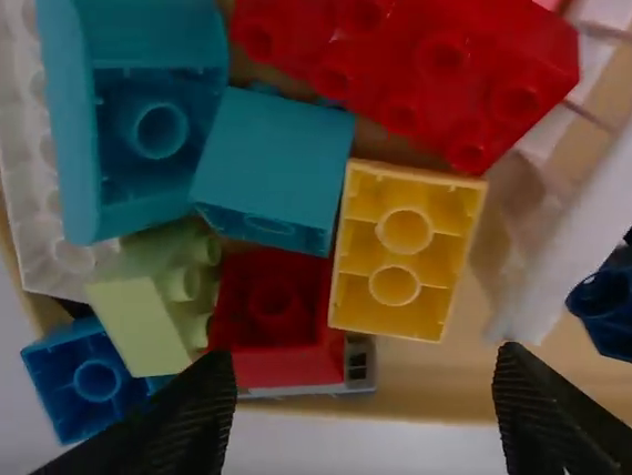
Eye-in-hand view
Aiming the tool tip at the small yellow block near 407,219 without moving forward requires 1.0 cm to the right and 2.5 cm up.
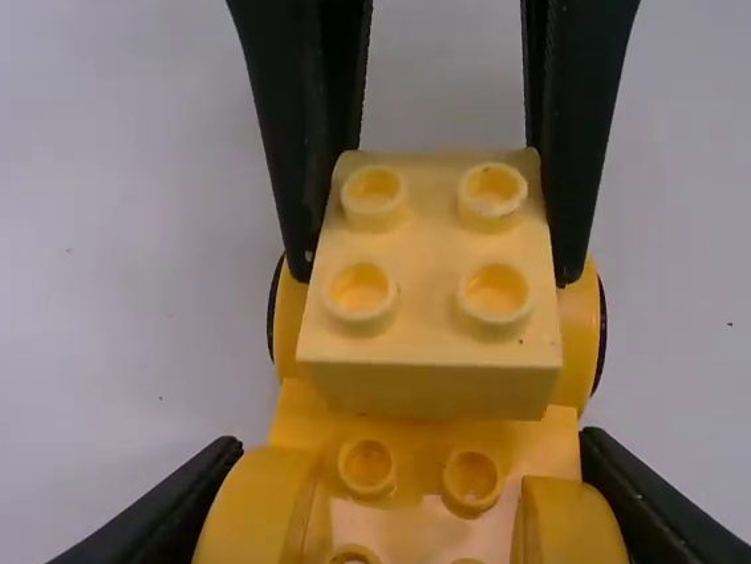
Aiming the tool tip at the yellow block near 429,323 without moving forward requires 0.3 cm to the right and 3.6 cm up.
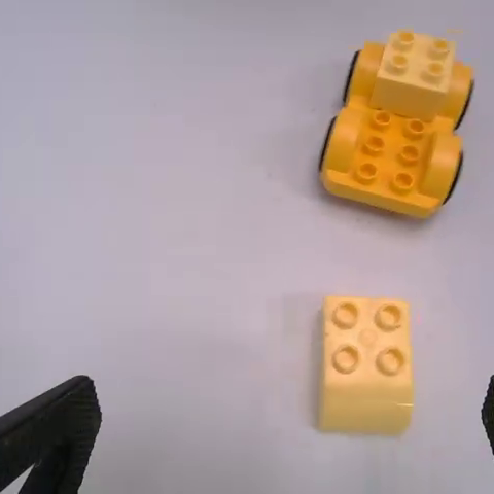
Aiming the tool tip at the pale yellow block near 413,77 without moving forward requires 5.4 cm to the right and 6.4 cm up.
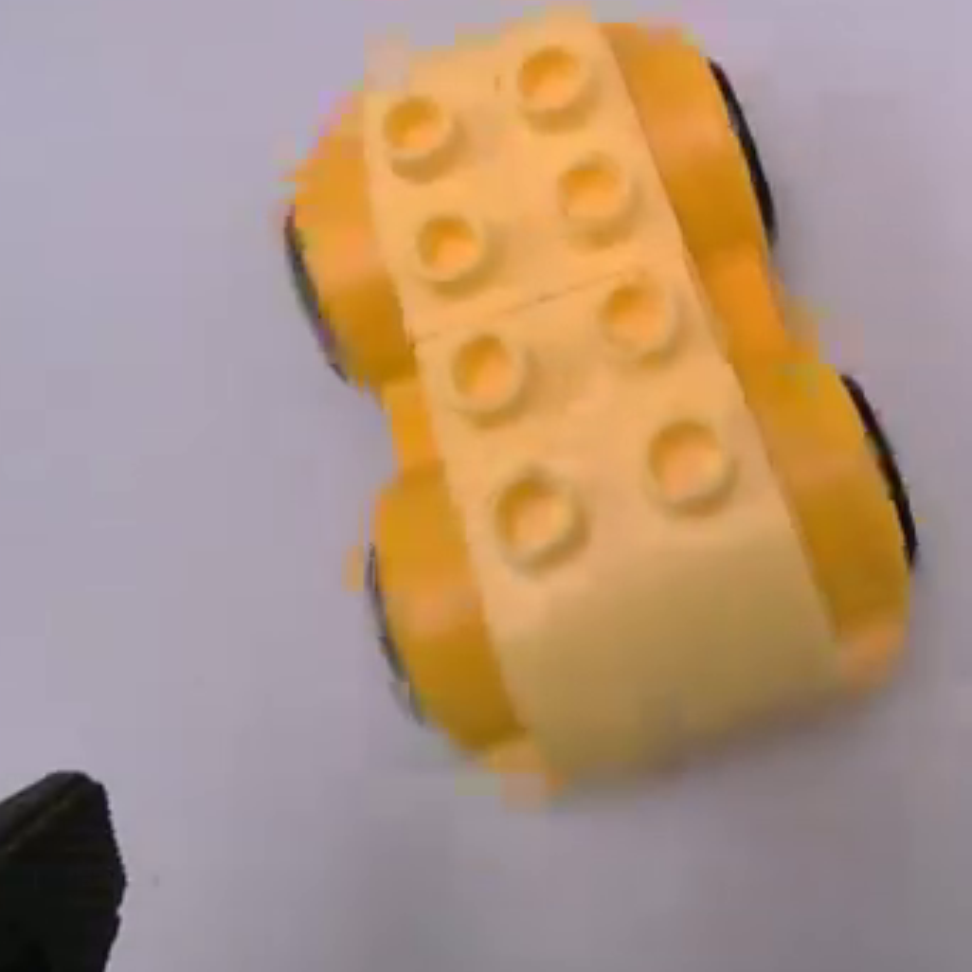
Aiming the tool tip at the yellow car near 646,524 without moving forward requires 0.0 cm to the left and 1.6 cm up.
